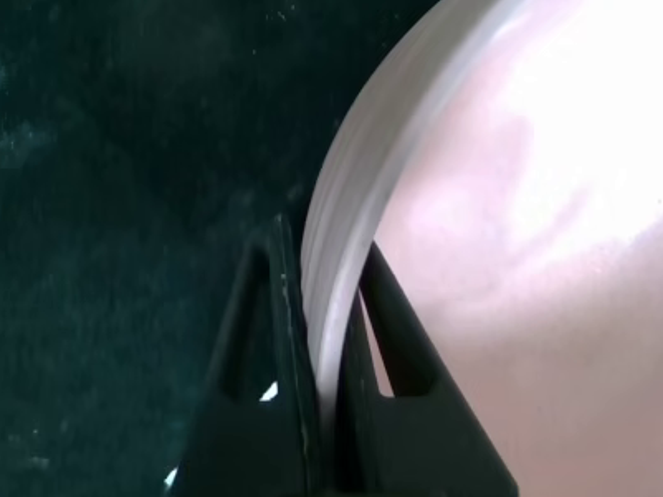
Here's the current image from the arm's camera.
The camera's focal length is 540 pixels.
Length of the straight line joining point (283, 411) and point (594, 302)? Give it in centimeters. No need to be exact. Roughly 12 centimeters in a straight line.
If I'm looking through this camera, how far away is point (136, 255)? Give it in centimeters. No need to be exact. About 13 centimeters from the camera.
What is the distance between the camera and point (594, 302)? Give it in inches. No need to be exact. I'd say 6 inches.
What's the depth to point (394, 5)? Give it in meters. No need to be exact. Somewhere near 0.13 meters.
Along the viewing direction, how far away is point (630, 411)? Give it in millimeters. 160 millimeters.
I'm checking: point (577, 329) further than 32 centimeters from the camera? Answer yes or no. No
